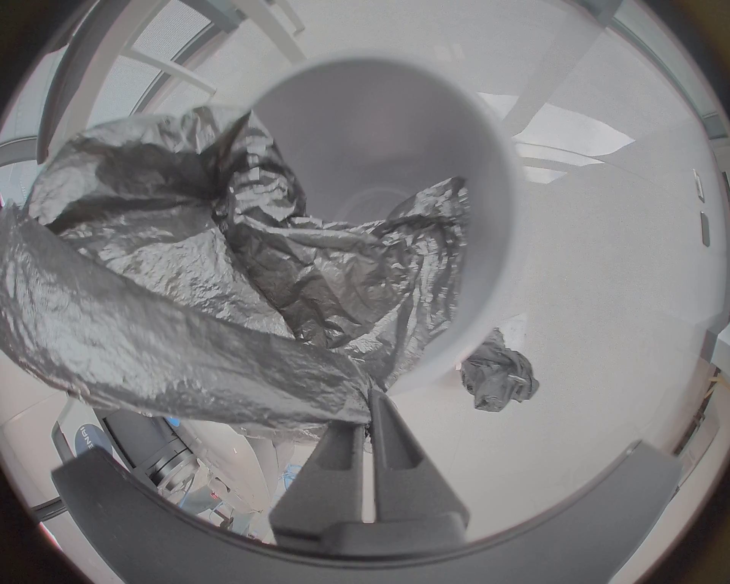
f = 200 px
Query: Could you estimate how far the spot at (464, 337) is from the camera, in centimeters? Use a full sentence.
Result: As far as I can tell, the spot at (464, 337) is 9.7 centimeters from the camera.
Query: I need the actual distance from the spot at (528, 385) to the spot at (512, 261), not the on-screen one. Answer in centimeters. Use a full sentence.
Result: The distance separating the spot at (528, 385) and the spot at (512, 261) is roughly 17.3 centimeters.
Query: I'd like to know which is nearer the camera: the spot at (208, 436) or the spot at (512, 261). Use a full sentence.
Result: Between the spot at (208, 436) and the spot at (512, 261), the lens is nearest to the spot at (512, 261).
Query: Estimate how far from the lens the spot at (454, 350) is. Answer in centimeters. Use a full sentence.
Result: Measured from the camera, the spot at (454, 350) is 9.9 centimeters away.
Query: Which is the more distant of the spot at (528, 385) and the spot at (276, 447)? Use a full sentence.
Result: Between the spot at (528, 385) and the spot at (276, 447), the greater distance from the camera belongs to the spot at (276, 447).
